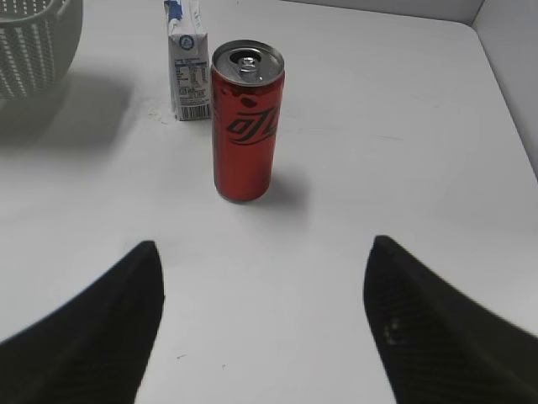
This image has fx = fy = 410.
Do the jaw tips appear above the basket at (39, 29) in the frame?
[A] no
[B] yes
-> [A] no
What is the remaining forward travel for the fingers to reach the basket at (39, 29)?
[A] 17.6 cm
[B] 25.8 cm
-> [B] 25.8 cm
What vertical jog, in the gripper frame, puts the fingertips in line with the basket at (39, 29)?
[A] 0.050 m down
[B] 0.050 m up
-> [B] 0.050 m up
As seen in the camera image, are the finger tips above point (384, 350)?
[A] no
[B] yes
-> [B] yes
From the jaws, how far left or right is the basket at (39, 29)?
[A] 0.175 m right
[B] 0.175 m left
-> [B] 0.175 m left
